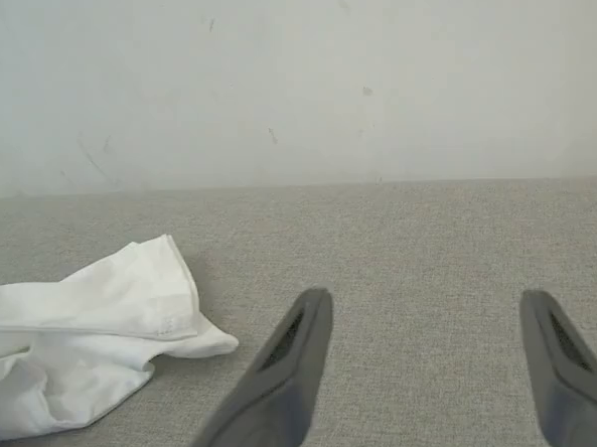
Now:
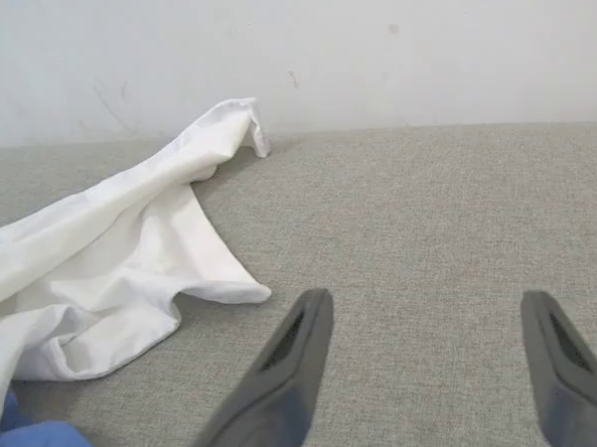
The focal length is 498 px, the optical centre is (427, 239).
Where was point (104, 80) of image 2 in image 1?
[87, 134]
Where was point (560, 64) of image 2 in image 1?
[522, 125]
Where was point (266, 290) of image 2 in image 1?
[236, 342]
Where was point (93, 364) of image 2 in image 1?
[73, 415]
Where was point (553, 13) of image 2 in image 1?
[514, 79]
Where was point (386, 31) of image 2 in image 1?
[360, 93]
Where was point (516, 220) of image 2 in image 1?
[477, 275]
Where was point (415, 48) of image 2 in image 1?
[388, 109]
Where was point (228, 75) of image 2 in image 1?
[209, 131]
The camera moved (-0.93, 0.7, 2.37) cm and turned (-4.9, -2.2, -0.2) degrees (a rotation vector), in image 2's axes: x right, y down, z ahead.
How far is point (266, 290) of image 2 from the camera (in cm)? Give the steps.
In image 1: (236, 342)
Lens distortion: small
Corrected for the turn = (236, 342) rotated by (4.9, 2.2, 0.2) degrees = (260, 297)
Disparity in y = 297 - 290 = 7 px, too small to triangulate
Depth ≈ 26.8 cm
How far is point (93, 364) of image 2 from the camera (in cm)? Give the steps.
In image 1: (73, 415)
Lens distortion: too large to triangulate
Depth ≈ 24.7 cm
